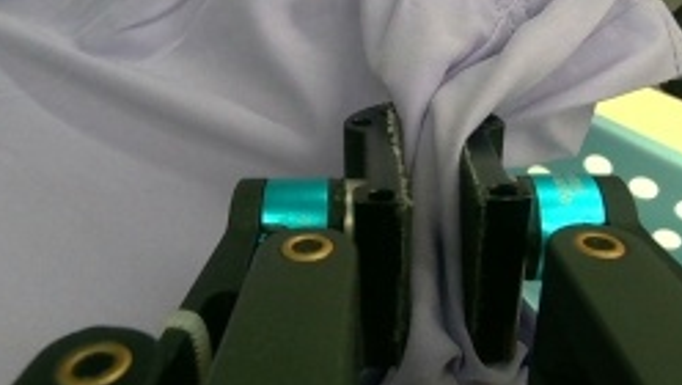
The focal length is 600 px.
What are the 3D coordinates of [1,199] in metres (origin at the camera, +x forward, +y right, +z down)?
(0.134, -0.074, 0.002)

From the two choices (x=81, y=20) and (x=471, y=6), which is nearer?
(x=471, y=6)

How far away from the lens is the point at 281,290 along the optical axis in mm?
66

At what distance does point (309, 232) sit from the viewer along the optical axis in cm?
7.5

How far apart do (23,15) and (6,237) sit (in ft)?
0.170

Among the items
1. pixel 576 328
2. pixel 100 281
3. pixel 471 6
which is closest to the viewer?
pixel 576 328

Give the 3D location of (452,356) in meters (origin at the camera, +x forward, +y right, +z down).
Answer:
(0.091, 0.017, 0.025)

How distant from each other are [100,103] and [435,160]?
0.080 meters

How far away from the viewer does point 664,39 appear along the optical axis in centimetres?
11.0

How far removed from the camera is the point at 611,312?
0.199 ft

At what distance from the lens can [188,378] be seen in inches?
2.48

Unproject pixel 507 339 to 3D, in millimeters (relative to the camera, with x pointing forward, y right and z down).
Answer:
(89, 25, 22)

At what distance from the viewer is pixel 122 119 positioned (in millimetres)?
135

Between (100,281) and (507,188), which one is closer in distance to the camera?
(507,188)

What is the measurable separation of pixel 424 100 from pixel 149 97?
6.2 cm

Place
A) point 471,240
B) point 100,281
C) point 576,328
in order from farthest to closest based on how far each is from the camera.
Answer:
point 100,281
point 471,240
point 576,328

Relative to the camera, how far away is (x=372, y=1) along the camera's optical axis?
113 mm

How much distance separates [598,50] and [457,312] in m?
0.057

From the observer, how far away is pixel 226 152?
127 mm

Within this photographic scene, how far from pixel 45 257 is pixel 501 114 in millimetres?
100

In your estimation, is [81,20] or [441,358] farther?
[81,20]

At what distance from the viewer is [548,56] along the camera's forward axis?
10.4 centimetres

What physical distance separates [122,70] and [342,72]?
0.050m
